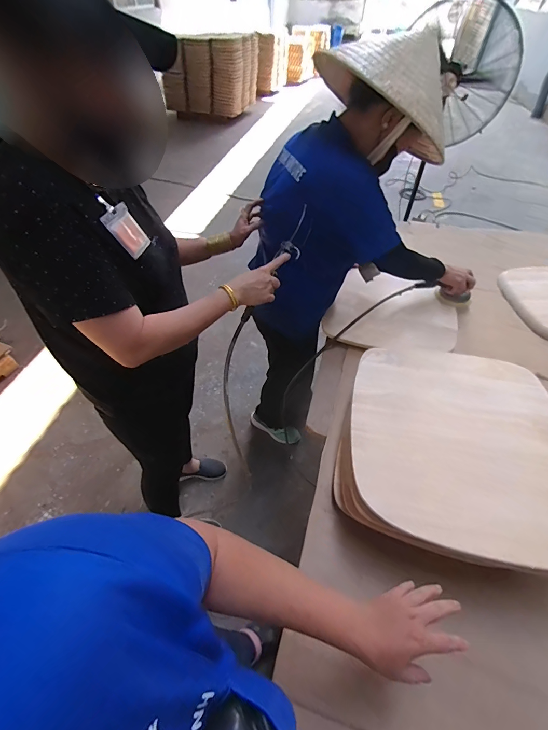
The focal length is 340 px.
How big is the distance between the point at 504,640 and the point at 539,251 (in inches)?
60.89

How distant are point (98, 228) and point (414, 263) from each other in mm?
781

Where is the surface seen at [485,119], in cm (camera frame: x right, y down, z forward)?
(124.4, -144.2, 197.5)

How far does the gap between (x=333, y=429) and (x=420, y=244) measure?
1.05 metres

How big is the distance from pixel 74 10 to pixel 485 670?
1.17 m

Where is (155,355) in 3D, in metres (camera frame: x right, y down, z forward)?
(-0.230, -0.018, 0.654)

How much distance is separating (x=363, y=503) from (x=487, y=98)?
2.46 m

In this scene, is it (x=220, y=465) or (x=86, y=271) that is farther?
(x=220, y=465)

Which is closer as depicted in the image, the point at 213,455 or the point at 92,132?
the point at 92,132

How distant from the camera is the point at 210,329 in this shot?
2.24 meters

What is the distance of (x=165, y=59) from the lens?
1.658 feet

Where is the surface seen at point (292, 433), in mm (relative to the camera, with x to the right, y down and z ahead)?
(91, 331, 1620)

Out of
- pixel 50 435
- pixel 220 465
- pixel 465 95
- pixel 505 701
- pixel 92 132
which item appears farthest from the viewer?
pixel 465 95

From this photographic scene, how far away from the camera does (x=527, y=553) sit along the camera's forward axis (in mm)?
527

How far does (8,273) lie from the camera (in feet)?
1.86

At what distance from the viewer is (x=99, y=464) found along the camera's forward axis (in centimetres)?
165.3

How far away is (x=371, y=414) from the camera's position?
686mm

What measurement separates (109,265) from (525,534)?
2.675 ft

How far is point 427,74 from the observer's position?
2.390ft

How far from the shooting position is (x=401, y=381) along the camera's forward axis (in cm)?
73.8

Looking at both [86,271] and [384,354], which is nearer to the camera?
[86,271]

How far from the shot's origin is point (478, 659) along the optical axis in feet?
1.82

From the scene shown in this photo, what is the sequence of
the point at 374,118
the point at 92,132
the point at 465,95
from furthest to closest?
1. the point at 465,95
2. the point at 374,118
3. the point at 92,132
